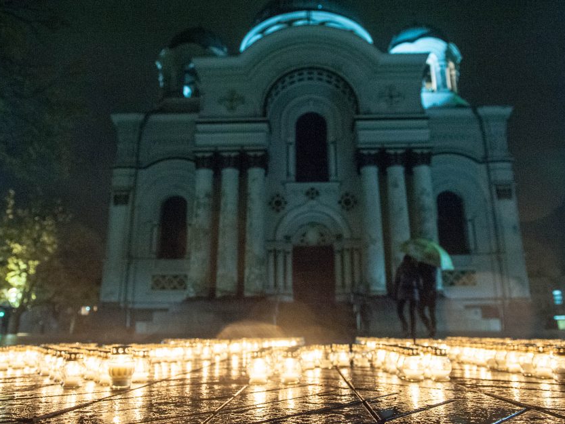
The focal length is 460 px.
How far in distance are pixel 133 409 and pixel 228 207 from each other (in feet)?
44.0

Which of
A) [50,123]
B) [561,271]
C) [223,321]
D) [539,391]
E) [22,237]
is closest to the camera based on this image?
[539,391]

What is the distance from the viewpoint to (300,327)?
45.9ft

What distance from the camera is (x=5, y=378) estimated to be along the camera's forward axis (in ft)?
11.4

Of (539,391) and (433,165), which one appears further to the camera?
(433,165)

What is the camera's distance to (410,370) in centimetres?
293

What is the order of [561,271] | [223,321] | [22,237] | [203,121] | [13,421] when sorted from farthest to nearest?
[561,271], [22,237], [203,121], [223,321], [13,421]

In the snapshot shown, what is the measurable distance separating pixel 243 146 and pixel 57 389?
44.3ft

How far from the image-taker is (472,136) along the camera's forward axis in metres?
18.0

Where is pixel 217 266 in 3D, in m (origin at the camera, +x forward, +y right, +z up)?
(15.04, -2.11, -1.76)

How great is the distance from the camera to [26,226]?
21.0 metres

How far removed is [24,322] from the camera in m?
32.1

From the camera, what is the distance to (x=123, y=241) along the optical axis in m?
17.4

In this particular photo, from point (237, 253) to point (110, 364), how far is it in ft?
40.8

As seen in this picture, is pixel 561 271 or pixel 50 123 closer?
pixel 50 123

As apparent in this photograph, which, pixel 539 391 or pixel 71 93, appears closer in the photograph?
pixel 539 391

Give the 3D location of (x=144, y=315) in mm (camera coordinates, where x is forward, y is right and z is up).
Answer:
(16924, -5036, -3753)

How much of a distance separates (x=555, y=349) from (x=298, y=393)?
1755mm

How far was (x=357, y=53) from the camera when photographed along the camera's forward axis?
16842 mm

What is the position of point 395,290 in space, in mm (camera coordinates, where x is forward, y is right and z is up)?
(7467, 1839, -1265)

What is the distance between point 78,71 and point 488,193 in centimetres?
1440

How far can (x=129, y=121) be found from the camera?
18.5 metres

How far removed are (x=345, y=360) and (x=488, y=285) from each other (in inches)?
560
